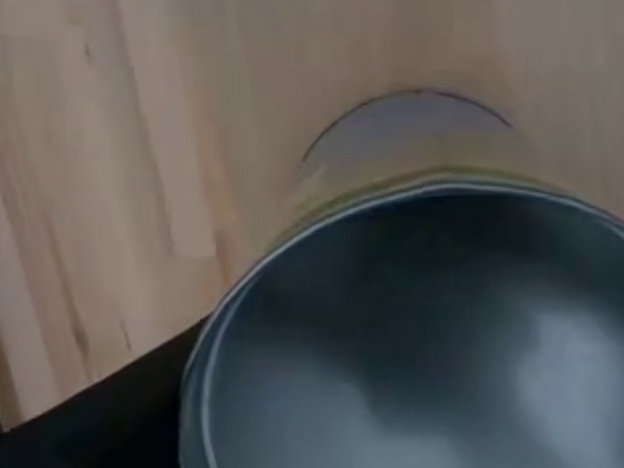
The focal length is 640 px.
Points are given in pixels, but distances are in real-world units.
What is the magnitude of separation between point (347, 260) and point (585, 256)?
0.03 metres

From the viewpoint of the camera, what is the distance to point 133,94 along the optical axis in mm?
331

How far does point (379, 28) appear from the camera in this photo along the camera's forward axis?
0.16 m

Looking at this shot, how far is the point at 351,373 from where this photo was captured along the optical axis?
0.08m

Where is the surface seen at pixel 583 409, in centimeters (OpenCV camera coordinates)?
(3.3, 2.1, 7.5)

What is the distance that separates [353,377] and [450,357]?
0.041 ft

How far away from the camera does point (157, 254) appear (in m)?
0.35

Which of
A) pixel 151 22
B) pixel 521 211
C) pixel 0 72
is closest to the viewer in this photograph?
pixel 521 211

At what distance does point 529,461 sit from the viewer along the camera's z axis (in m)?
0.08

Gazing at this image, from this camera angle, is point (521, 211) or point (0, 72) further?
point (0, 72)

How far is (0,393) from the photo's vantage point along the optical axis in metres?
0.39

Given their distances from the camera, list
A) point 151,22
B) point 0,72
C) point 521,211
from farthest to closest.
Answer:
point 0,72 > point 151,22 > point 521,211

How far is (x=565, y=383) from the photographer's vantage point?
0.245 ft

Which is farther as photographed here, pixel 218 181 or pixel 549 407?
pixel 218 181

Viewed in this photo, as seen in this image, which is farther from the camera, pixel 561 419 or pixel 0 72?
pixel 0 72

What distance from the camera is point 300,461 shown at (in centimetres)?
8.2

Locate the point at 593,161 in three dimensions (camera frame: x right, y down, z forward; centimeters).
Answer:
(7.1, -1.8, 15.3)

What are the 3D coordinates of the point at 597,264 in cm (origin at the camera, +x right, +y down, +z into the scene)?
(3.3, 0.4, 7.0)

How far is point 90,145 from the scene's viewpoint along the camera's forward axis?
13.48 inches

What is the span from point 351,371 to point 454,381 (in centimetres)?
1.3

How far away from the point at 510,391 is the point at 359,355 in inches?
0.75

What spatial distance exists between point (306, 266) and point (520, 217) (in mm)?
26

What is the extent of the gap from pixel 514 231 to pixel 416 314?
16 millimetres
